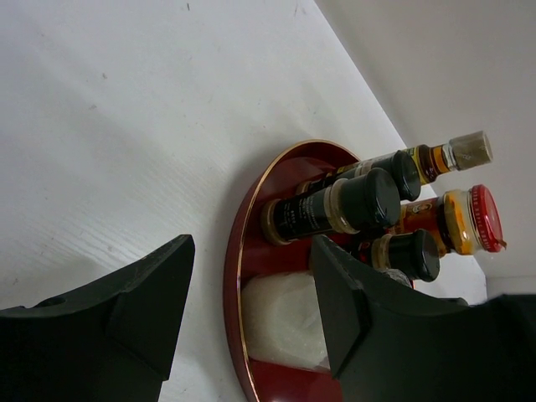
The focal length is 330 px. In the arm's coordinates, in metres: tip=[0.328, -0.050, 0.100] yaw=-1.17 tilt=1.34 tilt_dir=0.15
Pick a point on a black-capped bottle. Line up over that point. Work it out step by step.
Black-capped bottle: pixel (353, 205)
Spot straight below the gripper: (154, 264)
Error right in the picture ≈ 0.084 m
Error up in the picture ≈ 0.037 m
Picture right, in the arm's axes = (cos(yaw), sin(yaw)) = (cos(-1.17), sin(-1.17)) = (0.390, -0.921)
Picture up, in the arm's axes = (-sin(yaw), cos(yaw)) = (0.921, 0.390)
Move = error right × picture right + error up × picture up = 0.084 × (0.390, -0.921) + 0.037 × (0.921, 0.390) = (0.067, -0.063) m
New position = tip + move = (0.328, -0.050) + (0.067, -0.063) = (0.395, -0.113) m
Length of the move = √(0.067² + (-0.063)²) = 0.092 m
Lined up already (within 0.02 m)? 0.092 ≥ 0.02, so no
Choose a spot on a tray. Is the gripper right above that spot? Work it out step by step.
Tray: pixel (265, 381)
Spot straight below the gripper: (154, 264)
Error right in the picture ≈ 0.098 m
Error up in the picture ≈ -0.076 m
Picture right, in the arm's axes = (cos(yaw), sin(yaw)) = (cos(-1.17), sin(-1.17)) = (0.390, -0.921)
Picture up, in the arm's axes = (-sin(yaw), cos(yaw)) = (0.921, 0.390)
Move = error right × picture right + error up × picture up = 0.098 × (0.390, -0.921) + (-0.076) × (0.921, 0.390) = (-0.032, -0.120) m
New position = tip + move = (0.328, -0.050) + (-0.032, -0.120) = (0.296, -0.170) m
Length of the move = √((-0.032)² + (-0.120)²) = 0.124 m
Lined up (within 0.02 m)? 0.124 ≥ 0.02, so no
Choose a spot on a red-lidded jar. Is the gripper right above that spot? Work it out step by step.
Red-lidded jar: pixel (462, 221)
Spot straight below the gripper: (154, 264)
Error right in the picture ≈ 0.228 m
Error up in the picture ≈ 0.050 m
Picture right, in the arm's axes = (cos(yaw), sin(yaw)) = (cos(-1.17), sin(-1.17)) = (0.390, -0.921)
Picture up, in the arm's axes = (-sin(yaw), cos(yaw)) = (0.921, 0.390)
Move = error right × picture right + error up × picture up = 0.228 × (0.390, -0.921) + 0.050 × (0.921, 0.390) = (0.135, -0.190) m
New position = tip + move = (0.328, -0.050) + (0.135, -0.190) = (0.463, -0.240) m
Length of the move = √(0.135² + (-0.190)²) = 0.233 m
Lined up (within 0.02 m)? 0.233 ≥ 0.02, so no
